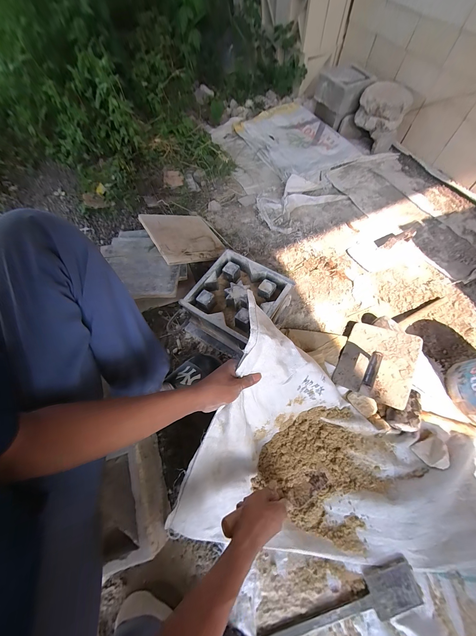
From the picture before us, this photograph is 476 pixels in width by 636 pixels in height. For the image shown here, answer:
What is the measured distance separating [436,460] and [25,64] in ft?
5.668

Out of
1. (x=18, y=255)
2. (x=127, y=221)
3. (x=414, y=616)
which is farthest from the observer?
(x=127, y=221)

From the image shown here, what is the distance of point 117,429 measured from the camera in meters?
0.337

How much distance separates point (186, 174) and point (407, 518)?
132.3 cm

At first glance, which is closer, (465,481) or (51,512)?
(51,512)

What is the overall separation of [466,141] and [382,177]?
0.310 m

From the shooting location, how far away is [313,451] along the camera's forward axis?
546 mm

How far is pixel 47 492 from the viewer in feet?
1.089

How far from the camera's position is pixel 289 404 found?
0.509 m

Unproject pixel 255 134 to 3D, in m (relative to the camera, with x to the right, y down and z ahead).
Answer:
(0.090, -0.960, 1.202)

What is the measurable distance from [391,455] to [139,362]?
2.081 feet

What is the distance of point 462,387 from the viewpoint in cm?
56.8

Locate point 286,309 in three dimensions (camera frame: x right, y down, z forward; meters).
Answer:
(0.155, -0.027, 0.737)

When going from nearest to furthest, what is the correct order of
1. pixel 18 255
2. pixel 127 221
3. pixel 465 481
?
pixel 18 255 < pixel 465 481 < pixel 127 221

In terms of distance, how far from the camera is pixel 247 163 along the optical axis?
1.140m

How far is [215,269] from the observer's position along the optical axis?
26.17 inches

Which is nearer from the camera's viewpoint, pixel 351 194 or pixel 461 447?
pixel 461 447

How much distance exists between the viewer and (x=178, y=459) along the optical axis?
55.7 centimetres

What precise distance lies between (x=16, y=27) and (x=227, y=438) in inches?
57.53

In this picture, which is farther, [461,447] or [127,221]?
[127,221]

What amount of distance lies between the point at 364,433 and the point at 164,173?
3.964ft

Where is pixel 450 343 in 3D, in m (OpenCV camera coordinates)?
(0.631, 0.075, 0.681)

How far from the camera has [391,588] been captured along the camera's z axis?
1.465 ft
